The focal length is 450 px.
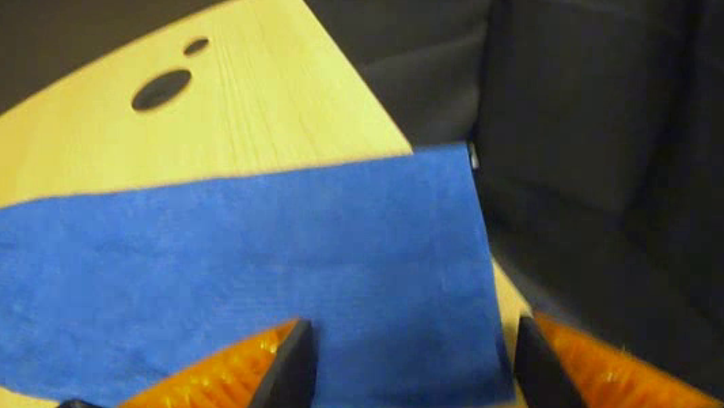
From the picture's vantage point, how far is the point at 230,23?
370 mm

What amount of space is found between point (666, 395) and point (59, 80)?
559 mm

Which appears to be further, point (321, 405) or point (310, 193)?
point (310, 193)

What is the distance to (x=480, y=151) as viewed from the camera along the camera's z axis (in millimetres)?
705

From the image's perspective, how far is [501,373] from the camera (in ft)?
0.446

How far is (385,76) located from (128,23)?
342mm

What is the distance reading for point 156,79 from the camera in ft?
1.096

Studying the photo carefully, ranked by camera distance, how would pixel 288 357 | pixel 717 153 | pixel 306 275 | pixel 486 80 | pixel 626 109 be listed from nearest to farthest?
pixel 288 357 → pixel 306 275 → pixel 717 153 → pixel 626 109 → pixel 486 80

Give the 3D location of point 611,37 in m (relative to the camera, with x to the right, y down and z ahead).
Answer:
(0.289, -0.217, 0.410)

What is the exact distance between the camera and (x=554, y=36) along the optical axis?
0.465m

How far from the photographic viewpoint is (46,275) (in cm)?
19.9

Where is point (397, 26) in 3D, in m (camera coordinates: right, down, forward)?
(0.041, -0.252, 0.503)

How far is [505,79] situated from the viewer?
566 millimetres

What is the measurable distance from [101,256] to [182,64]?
0.219m

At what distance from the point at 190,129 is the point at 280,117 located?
68 mm

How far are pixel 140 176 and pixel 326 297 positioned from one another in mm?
172

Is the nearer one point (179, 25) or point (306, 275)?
point (306, 275)

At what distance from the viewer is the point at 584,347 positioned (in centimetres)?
10.8

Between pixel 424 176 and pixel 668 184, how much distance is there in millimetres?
441

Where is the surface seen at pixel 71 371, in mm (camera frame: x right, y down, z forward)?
(-143, 95, 161)

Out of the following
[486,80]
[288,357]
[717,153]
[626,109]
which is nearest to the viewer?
[288,357]

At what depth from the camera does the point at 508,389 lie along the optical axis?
0.133 meters

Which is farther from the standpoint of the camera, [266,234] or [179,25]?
[179,25]
